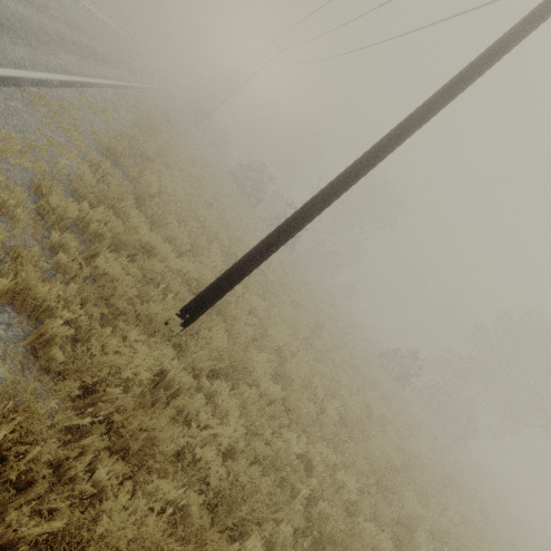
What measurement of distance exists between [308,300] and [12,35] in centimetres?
1533

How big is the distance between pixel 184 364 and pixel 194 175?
50.7 ft

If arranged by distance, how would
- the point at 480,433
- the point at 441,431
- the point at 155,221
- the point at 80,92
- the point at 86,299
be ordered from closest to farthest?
the point at 86,299 → the point at 155,221 → the point at 80,92 → the point at 441,431 → the point at 480,433

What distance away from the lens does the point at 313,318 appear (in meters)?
18.5

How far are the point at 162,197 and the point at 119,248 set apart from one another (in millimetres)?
4542

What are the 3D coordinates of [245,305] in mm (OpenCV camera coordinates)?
(-728, 766, 10463)

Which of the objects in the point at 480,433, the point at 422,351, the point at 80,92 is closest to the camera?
the point at 80,92

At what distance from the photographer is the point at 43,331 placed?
4.19 meters

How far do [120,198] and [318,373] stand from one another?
6.52 metres

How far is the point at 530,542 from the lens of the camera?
25686mm

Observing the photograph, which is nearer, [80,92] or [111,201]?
[111,201]

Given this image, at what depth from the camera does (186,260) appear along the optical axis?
9.77 meters

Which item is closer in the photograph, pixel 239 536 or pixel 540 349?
pixel 239 536

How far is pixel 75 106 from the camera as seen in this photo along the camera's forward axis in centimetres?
1188

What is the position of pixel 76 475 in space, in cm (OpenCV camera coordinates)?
(-168, 170, 364)

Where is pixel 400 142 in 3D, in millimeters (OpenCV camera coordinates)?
(1794, -1888, 5803)

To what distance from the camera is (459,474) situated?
19543 millimetres

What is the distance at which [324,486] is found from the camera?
685cm

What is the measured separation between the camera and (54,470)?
143 inches

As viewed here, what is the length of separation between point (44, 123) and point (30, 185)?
332 centimetres

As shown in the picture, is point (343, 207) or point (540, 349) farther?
point (343, 207)
